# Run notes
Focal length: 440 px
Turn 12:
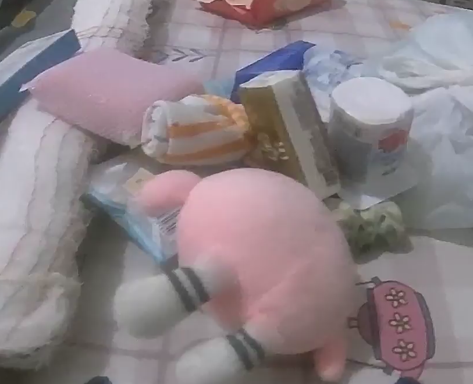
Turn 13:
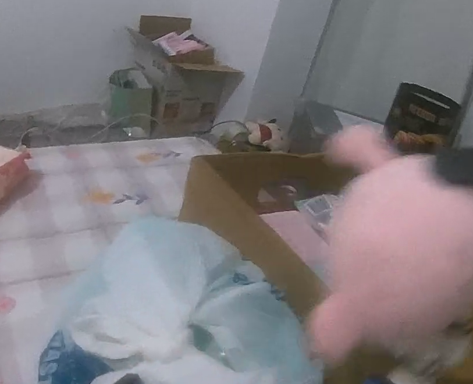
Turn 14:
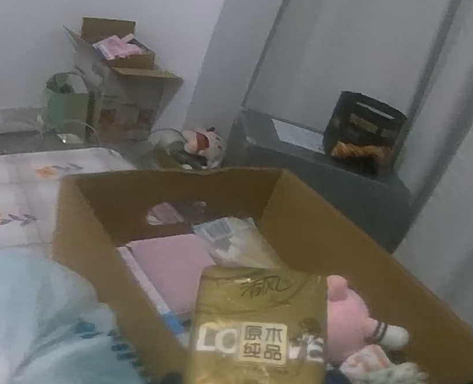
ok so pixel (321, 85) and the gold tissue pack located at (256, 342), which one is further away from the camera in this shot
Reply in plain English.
It would be pixel (321, 85).
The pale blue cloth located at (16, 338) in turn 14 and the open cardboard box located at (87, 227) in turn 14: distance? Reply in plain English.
Roughly 122mm.
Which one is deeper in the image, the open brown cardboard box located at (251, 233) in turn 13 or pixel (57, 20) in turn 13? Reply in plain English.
My answer is pixel (57, 20) in turn 13.
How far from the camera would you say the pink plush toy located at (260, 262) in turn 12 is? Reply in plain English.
The camera is 176mm from the pink plush toy located at (260, 262) in turn 12.
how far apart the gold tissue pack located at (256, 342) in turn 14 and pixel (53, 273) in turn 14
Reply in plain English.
About 194mm, straight-line.
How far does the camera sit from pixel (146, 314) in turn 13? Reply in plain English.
Its depth is about 277mm.
